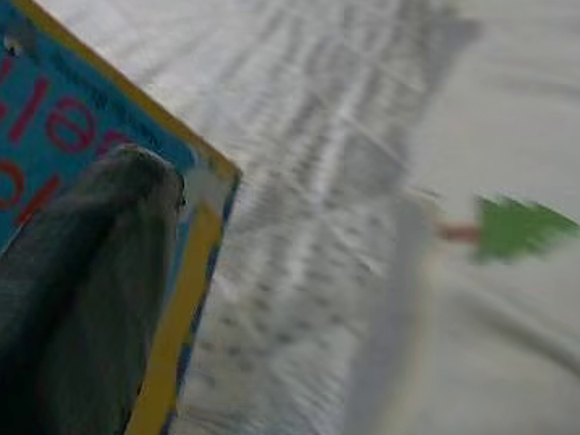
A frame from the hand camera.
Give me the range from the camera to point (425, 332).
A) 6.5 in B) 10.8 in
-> B)
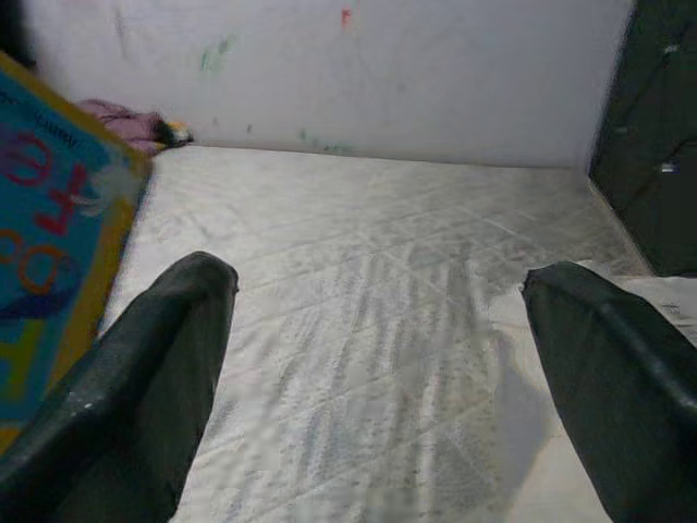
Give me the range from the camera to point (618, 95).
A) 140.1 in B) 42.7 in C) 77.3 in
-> B)
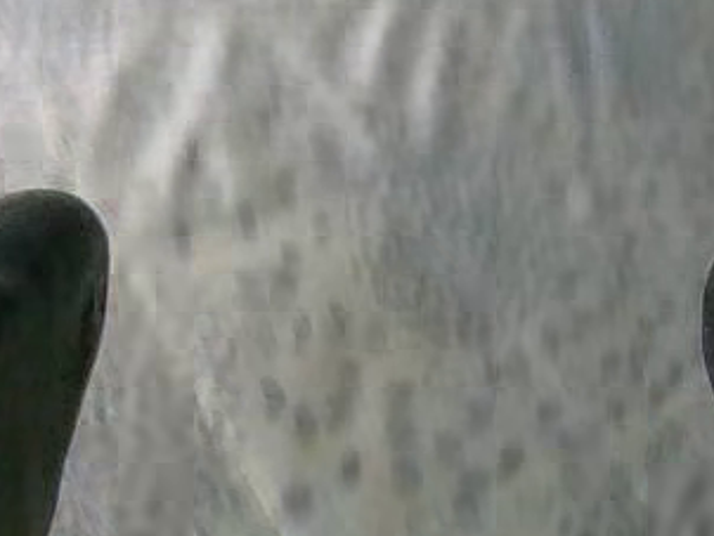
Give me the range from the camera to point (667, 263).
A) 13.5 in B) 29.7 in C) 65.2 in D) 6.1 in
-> A)
